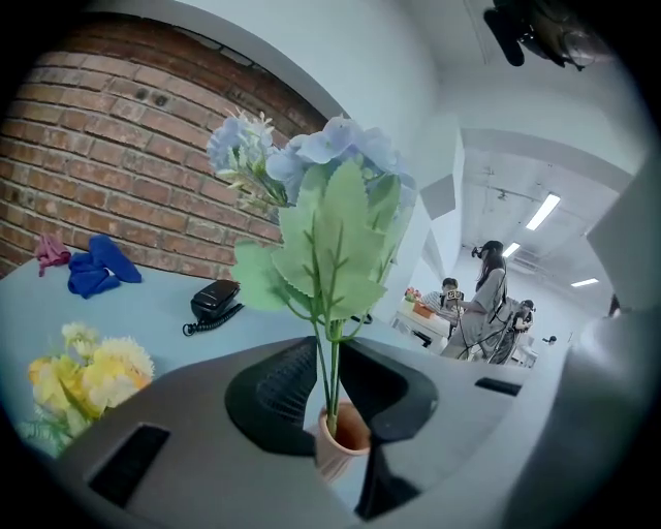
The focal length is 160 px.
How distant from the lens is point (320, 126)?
48.5cm

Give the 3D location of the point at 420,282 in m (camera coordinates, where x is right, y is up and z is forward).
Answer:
(1.457, -0.337, 2.245)

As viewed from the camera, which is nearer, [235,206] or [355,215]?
[355,215]

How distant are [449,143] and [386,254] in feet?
3.65

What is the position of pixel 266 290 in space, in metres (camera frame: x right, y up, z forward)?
(-0.041, -0.020, 0.098)

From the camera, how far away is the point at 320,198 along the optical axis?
3.50 inches

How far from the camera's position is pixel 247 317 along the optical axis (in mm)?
341

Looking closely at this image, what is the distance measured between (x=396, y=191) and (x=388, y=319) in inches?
43.69

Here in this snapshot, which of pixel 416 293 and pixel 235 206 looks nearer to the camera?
pixel 235 206

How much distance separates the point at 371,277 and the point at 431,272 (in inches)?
121.23

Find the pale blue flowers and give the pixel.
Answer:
[335,143]

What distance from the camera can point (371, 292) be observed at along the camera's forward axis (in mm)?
96

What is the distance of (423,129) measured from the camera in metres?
0.74

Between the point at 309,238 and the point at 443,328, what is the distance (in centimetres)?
149.8

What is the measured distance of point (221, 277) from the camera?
1.463ft

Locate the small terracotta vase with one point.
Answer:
[341, 442]

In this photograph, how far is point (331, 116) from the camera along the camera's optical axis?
42.3 cm

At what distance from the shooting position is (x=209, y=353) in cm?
19.6

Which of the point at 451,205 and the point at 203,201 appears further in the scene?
the point at 451,205
